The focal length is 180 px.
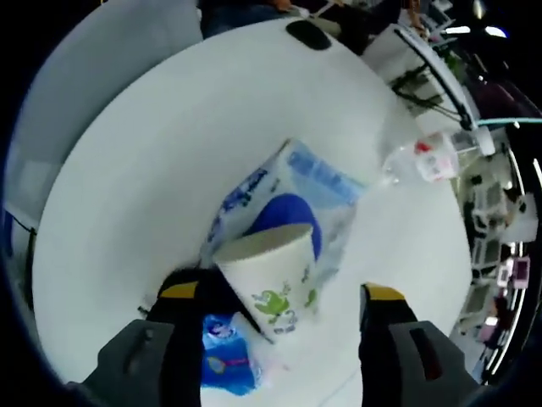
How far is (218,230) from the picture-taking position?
157mm

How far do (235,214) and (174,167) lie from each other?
0.08 m

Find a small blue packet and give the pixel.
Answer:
[225,359]

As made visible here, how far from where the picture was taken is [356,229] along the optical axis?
209 mm

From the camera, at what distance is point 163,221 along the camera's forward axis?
149 millimetres

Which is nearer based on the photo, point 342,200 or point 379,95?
point 342,200

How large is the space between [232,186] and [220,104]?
0.10m

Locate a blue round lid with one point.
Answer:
(288,221)

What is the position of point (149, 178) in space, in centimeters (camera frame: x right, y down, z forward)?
(-13.3, -2.9, 14.8)

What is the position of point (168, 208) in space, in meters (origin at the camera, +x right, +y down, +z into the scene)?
(-0.108, 0.001, 0.151)

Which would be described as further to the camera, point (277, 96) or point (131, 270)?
point (277, 96)

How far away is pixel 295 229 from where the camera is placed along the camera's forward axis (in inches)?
5.09

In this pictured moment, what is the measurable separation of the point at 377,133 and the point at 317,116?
0.11 meters

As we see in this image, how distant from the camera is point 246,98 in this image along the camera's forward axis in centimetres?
18.7

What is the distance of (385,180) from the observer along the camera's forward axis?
0.773 ft

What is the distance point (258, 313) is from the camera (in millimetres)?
107

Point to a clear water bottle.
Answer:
(419, 161)

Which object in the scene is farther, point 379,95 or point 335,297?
point 379,95

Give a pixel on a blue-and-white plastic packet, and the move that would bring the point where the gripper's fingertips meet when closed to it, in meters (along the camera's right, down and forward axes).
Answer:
(296, 191), offset (0.007, -0.071, 0.056)

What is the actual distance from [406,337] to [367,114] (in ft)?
0.99

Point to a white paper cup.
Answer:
(275, 284)

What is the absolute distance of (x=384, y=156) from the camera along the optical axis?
24.2cm
